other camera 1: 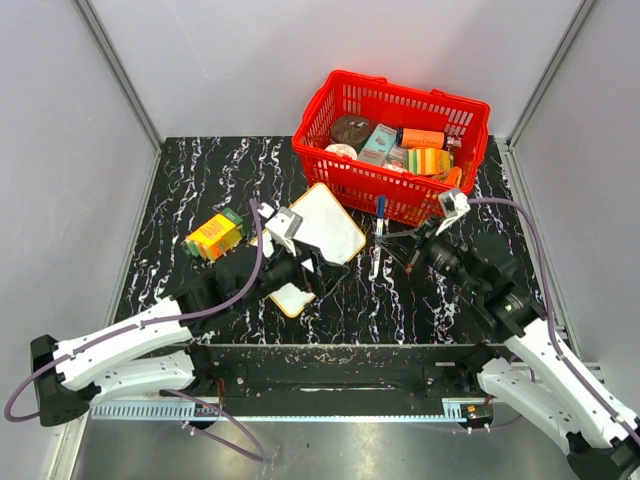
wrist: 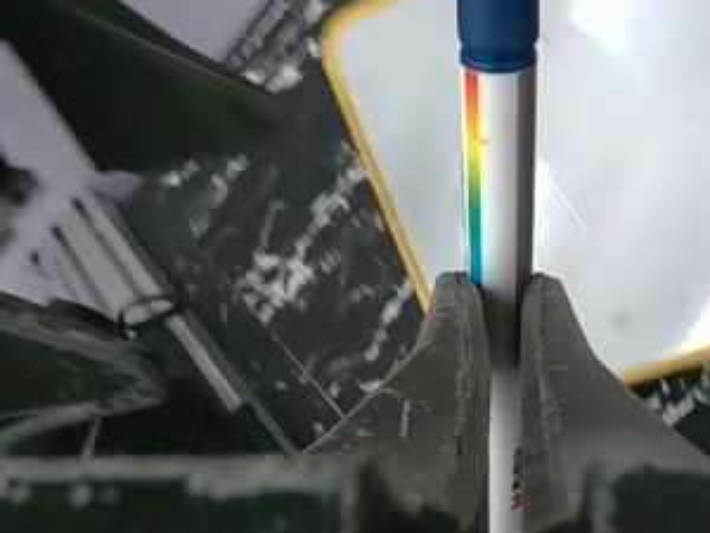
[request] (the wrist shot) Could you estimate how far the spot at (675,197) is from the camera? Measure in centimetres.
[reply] 38.2
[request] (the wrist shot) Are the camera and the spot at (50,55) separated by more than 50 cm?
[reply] No
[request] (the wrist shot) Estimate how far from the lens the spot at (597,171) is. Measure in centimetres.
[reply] 39.8
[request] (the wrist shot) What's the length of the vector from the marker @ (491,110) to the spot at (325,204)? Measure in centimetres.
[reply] 51.9
